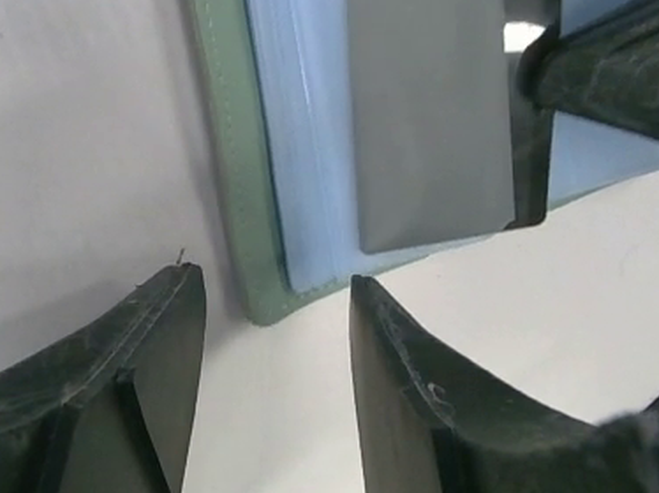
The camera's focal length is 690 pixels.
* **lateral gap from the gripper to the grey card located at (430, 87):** right 3.9 centimeters
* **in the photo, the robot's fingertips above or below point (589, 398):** above
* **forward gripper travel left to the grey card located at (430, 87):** 4.7 centimeters
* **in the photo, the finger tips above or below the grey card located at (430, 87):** below
